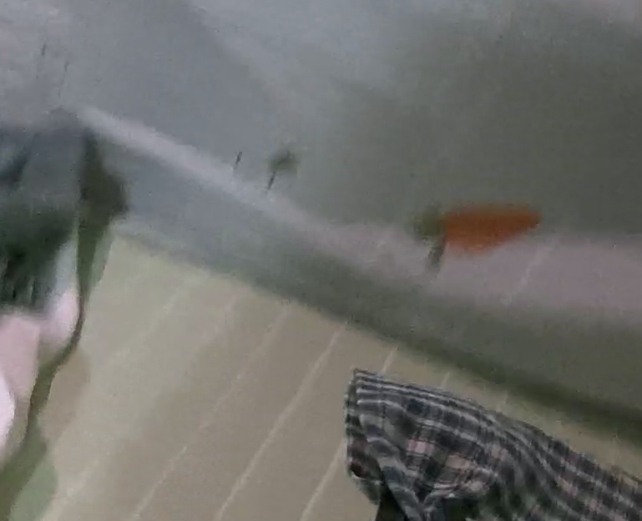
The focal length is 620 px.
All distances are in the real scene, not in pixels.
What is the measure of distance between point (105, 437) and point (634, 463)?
0.315 meters

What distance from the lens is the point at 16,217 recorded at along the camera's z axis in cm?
36.3

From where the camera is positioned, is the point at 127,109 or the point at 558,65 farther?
the point at 127,109

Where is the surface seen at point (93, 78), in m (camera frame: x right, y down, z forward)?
(-0.158, -0.127, 0.397)

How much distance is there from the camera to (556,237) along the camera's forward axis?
30.8 cm

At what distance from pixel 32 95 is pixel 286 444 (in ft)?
1.069

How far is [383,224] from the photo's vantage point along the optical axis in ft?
1.158

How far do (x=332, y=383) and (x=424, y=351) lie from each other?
65 millimetres

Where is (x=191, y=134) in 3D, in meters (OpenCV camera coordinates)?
(-0.082, -0.080, 0.383)

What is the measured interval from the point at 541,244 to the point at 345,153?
0.116 meters

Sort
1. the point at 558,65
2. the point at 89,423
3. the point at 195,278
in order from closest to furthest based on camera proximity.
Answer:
the point at 558,65 < the point at 89,423 < the point at 195,278

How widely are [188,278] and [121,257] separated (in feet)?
0.197

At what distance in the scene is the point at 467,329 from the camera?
36.2cm

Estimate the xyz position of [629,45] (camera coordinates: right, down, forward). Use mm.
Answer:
(129, -100, 240)

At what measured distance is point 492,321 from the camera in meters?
0.347

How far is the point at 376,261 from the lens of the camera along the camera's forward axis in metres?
0.365

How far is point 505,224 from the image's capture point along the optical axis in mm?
319

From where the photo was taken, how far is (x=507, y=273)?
32.9cm

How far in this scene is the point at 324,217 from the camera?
14.53 inches

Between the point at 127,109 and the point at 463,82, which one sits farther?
the point at 127,109

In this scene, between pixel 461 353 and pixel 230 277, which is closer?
pixel 461 353

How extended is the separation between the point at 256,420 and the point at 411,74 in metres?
0.204

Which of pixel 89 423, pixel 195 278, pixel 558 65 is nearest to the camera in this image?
pixel 558 65
